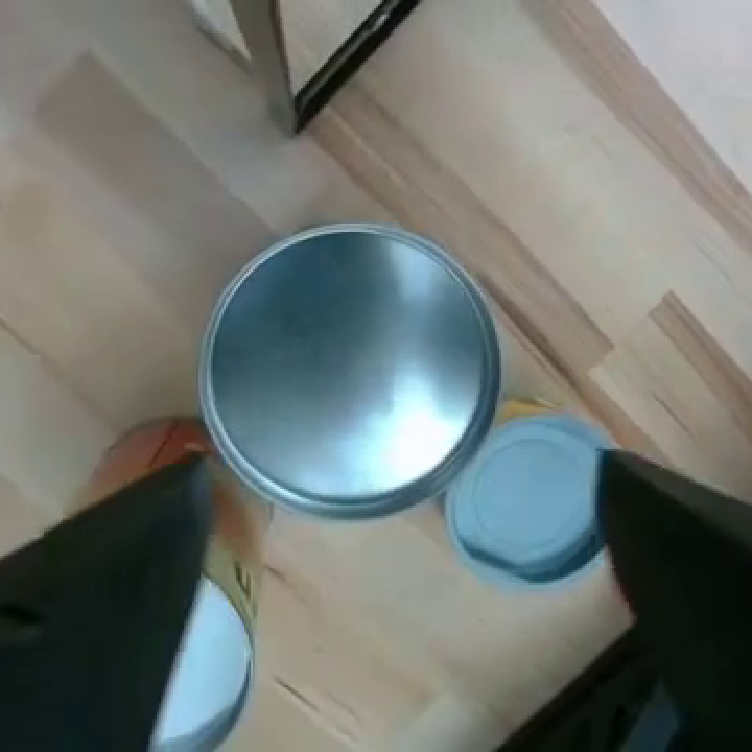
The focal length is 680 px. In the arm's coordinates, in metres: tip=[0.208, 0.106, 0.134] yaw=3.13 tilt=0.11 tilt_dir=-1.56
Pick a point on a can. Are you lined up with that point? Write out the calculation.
Can: at (205, 696)
Where the gripper would land: (406, 406)
Error right in the picture ≈ -0.048 m
Error up in the picture ≈ -0.075 m
Picture right, in the arm's axes = (cos(yaw), sin(yaw)) = (cos(3.13), sin(3.13)) = (-1.000, 0.012)
Picture up, in the arm's axes = (-sin(yaw), cos(yaw)) = (-0.012, -1.000)
Move = error right × picture right + error up × picture up = -0.048 × (-1.000, 0.012) + (-0.075) × (-0.012, -1.000) = (0.049, 0.074) m
New position = tip + move = (0.208, 0.106) + (0.049, 0.074) = (0.257, 0.180) m
Length of the move = √(0.049² + 0.074²) = 0.089 m
Lined up (within 0.02 m)? 0.089 ≥ 0.02, so no
